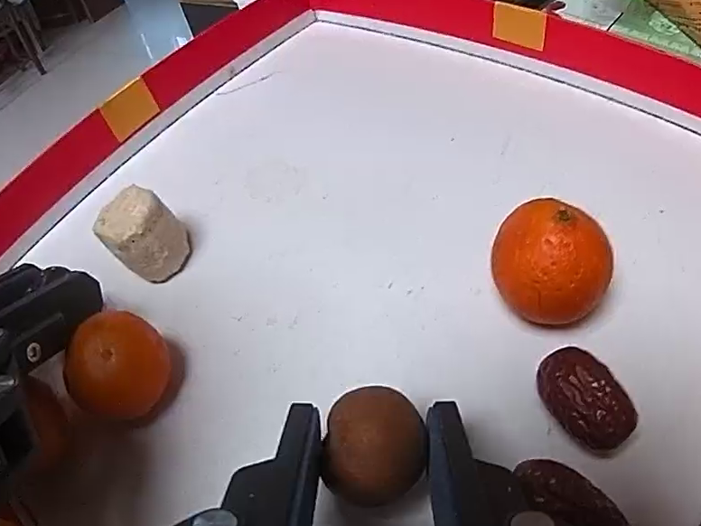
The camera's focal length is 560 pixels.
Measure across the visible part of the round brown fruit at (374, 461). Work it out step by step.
True size: about 2.7 cm
Endpoints: (374, 386), (374, 507)
Apparent size = 507 - 386 = 121 px
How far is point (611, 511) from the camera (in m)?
0.10
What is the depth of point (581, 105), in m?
0.20
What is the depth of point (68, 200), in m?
0.21
